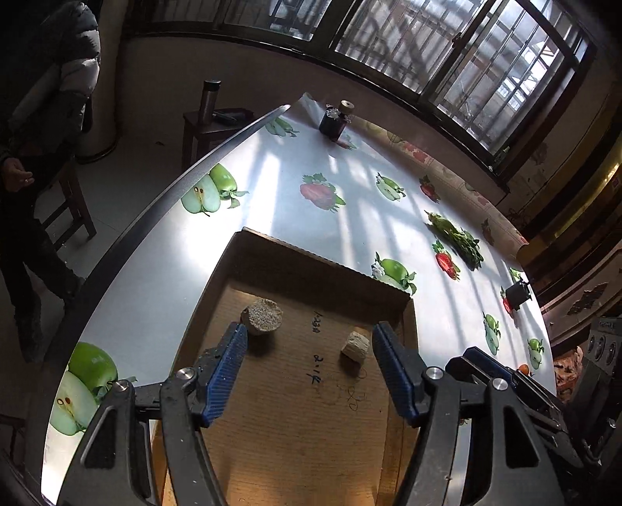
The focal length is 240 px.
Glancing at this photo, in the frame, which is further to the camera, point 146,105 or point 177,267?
point 146,105

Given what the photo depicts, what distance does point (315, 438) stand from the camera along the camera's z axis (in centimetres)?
16.4

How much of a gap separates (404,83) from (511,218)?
3.674 feet

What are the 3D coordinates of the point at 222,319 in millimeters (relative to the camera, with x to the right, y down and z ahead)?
(-77, 51, 199)

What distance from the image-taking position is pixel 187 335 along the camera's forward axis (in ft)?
0.49

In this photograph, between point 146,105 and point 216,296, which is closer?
point 216,296

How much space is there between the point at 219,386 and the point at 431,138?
134.8cm

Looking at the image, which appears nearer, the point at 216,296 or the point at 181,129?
the point at 216,296

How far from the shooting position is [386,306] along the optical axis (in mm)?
266

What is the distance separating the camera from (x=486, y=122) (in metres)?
0.93

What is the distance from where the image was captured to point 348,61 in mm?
915

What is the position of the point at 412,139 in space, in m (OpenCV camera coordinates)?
(0.536, -0.645, 1.052)

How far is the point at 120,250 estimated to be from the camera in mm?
173

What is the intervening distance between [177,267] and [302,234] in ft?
0.51

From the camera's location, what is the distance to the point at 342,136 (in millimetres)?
542

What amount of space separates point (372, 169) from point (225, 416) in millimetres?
516

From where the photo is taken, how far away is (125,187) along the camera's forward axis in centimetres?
104.9

